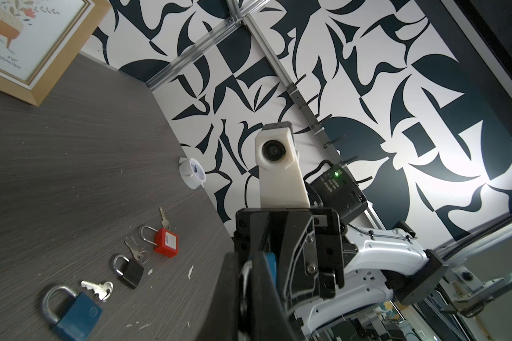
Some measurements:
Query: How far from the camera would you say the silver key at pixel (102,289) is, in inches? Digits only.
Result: 10.7
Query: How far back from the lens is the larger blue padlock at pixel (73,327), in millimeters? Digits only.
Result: 219
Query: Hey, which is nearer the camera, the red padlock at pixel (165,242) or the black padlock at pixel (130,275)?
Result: black padlock
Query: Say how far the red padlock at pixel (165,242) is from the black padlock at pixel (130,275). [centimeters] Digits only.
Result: 8.8
